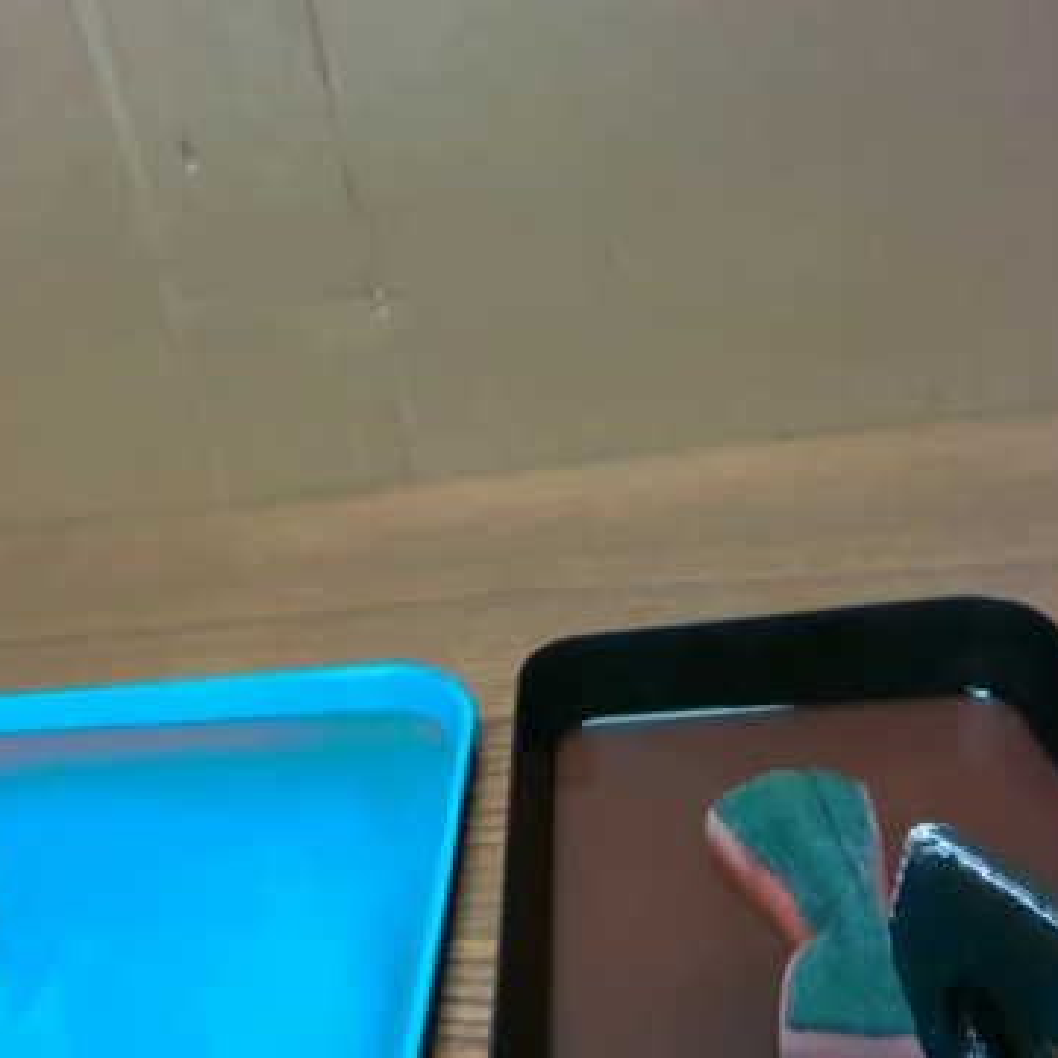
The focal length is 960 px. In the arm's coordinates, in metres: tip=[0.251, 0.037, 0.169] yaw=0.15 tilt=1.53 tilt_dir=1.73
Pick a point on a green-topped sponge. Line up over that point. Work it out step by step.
Green-topped sponge: at (789, 833)
Going straight down, the gripper lands: below the picture
Error right in the picture ~ 0.076 m
Error up in the picture ~ 0.143 m
Picture right, in the arm's axes = (cos(yaw), sin(yaw)) = (cos(0.15), sin(0.15)) = (0.989, 0.149)
Picture up, in the arm's axes = (-sin(yaw), cos(yaw)) = (-0.149, 0.989)
Move = error right * picture right + error up * picture up = 0.076 * (0.989, 0.149) + 0.143 * (-0.149, 0.989) = (0.054, 0.153) m
Target = tip + move = (0.251, 0.037) + (0.054, 0.153) = (0.305, 0.190) m
Distance to move = sqrt(0.054**2 + 0.153**2) = 0.162 m
Lined up before moving (within 0.02 m)? 0.162 >= 0.02, so no
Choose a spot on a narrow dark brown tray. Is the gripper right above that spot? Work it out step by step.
Narrow dark brown tray: at (974, 659)
Going straight down, the gripper lands: below the picture
Error right in the picture ~ 0.168 m
Error up in the picture ~ 0.221 m
Picture right, in the arm's axes = (cos(yaw), sin(yaw)) = (cos(0.15), sin(0.15)) = (0.989, 0.149)
Picture up, in the arm's axes = (-sin(yaw), cos(yaw)) = (-0.149, 0.989)
Move = error right * picture right + error up * picture up = 0.168 * (0.989, 0.149) + 0.221 * (-0.149, 0.989) = (0.133, 0.244) m
Target = tip + move = (0.251, 0.037) + (0.133, 0.244) = (0.384, 0.281) m
Distance to move = sqrt(0.133**2 + 0.244**2) = 0.278 m
Lined up (within 0.02 m)? 0.278 >= 0.02, so no
